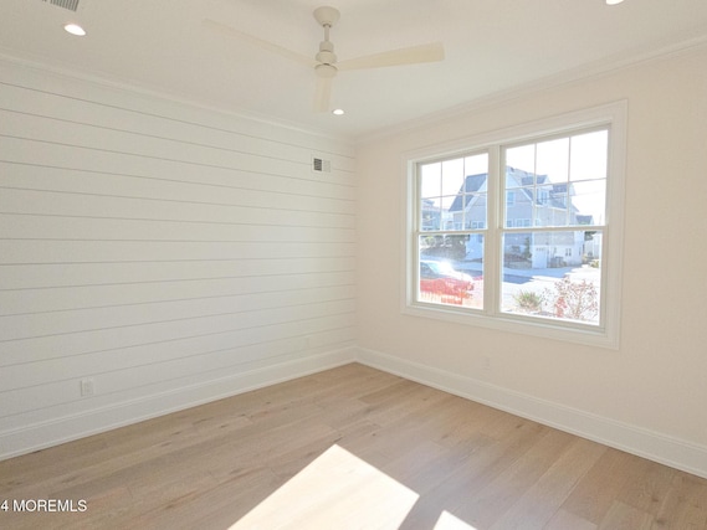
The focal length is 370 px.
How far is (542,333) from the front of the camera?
303 cm

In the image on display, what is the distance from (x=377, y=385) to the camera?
391cm

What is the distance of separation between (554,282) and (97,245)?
370 centimetres

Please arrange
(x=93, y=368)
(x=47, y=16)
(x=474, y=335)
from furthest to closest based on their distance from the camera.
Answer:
(x=474, y=335) → (x=93, y=368) → (x=47, y=16)

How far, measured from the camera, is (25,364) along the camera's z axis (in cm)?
268

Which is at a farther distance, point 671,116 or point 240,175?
point 240,175

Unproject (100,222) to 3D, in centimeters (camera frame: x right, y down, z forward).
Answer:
(-198, -33, 293)

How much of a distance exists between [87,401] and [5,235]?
4.44 feet

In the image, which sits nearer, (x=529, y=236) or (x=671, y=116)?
(x=671, y=116)

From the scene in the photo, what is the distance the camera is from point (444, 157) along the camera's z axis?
3.82 meters

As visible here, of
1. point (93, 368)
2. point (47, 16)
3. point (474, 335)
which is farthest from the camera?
point (474, 335)

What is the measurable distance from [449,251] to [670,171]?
1886 mm

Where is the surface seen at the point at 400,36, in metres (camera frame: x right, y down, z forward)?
(0.30, -1.44, 2.33)

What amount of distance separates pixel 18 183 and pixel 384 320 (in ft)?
11.4

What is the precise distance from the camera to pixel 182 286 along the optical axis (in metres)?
3.35

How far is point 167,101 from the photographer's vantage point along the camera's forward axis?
3190 mm

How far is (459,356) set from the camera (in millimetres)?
3642

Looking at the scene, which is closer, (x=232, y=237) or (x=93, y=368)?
(x=93, y=368)

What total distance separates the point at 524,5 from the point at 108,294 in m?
3.48

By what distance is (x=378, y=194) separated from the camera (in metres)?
4.39

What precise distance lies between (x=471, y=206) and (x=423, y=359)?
1687mm

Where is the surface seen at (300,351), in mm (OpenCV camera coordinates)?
(-600, 986, 4204)

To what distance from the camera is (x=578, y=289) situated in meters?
2.92
